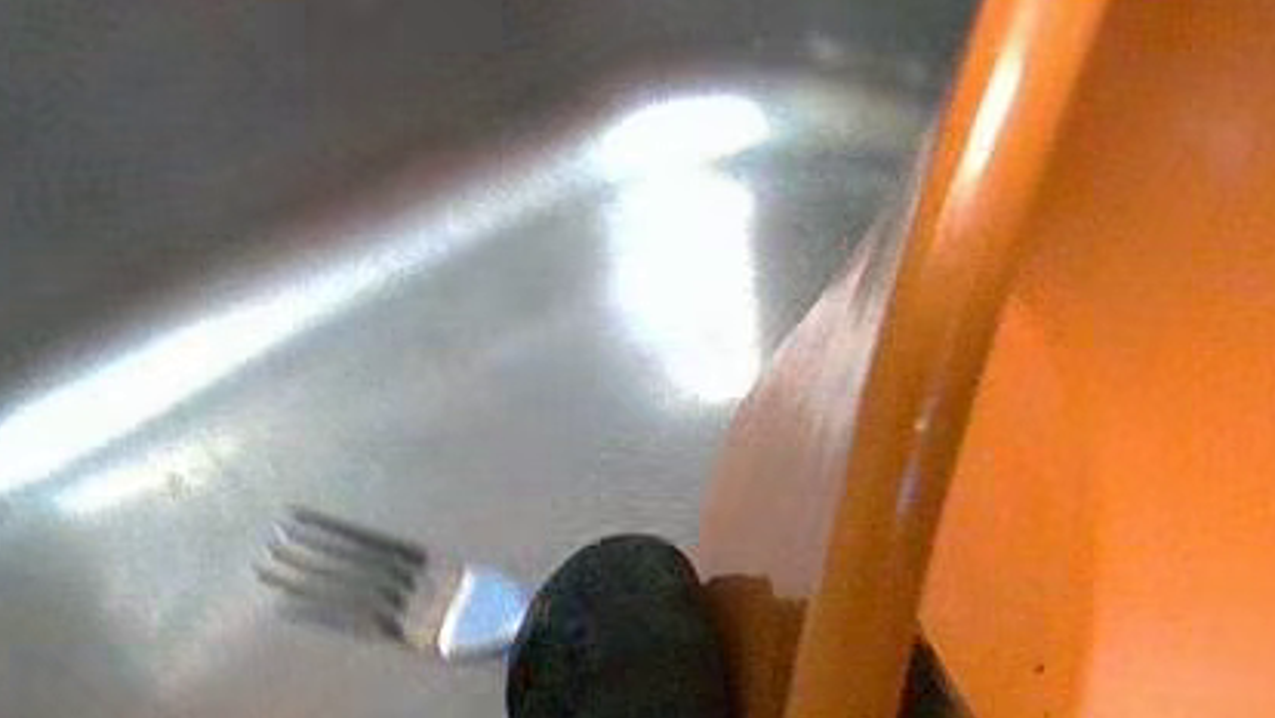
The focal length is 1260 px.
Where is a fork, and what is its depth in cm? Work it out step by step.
Location: (371, 583)
Edge pixels: (375, 639), (407, 539)
Apparent size = √((407 − 375)² + (639 − 539)²) = 105 px
Real size ≈ 2.4 cm
Depth = focal length × real size ÷ apparent size = 1260 × 2.4 ÷ 105 = 28.8 cm
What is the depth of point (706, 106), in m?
0.310
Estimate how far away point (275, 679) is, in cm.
26.3
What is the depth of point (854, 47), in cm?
30.0
